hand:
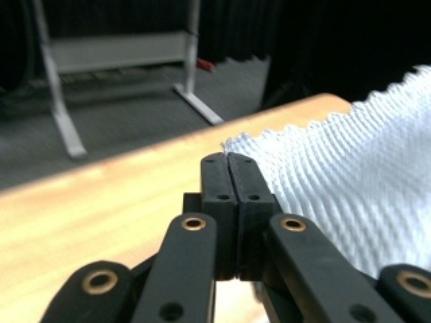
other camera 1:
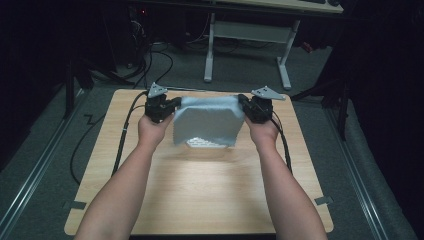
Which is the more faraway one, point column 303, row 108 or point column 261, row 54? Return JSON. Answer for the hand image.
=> {"result": "point column 261, row 54"}
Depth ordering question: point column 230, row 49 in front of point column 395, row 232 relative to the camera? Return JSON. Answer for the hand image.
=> {"result": false}
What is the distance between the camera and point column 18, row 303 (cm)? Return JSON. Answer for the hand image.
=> {"result_cm": 22}
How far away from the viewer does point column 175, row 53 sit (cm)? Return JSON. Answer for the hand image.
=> {"result_cm": 162}
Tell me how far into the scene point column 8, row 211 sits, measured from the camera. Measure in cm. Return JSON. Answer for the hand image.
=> {"result_cm": 28}
